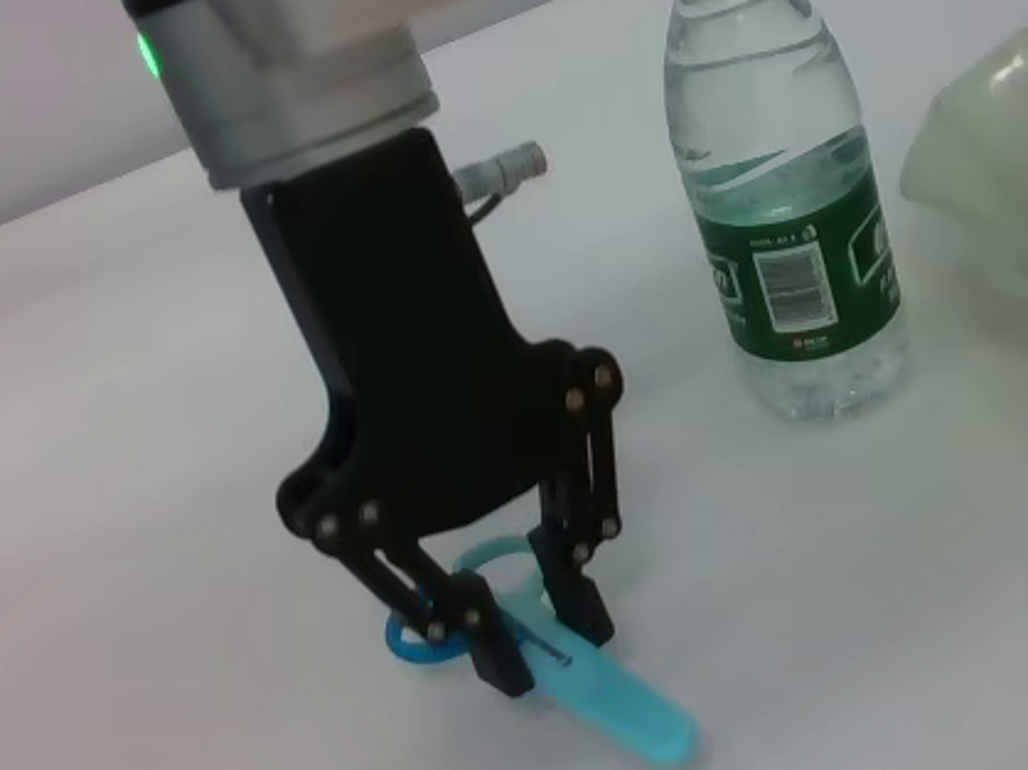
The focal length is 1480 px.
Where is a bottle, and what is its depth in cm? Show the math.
Location: (785, 185)
Edge pixels: (678, 167), (862, 121)
Apparent size = √((862 − 678)² + (167 − 121)²) = 190 px
True size ≈ 5.8 cm
Distance from the camera = focal length × true size / apparent size = 1480 × 5.8 / 190 = 45.2 cm
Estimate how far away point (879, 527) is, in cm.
45.2
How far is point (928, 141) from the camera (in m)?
0.529
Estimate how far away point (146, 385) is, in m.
0.640
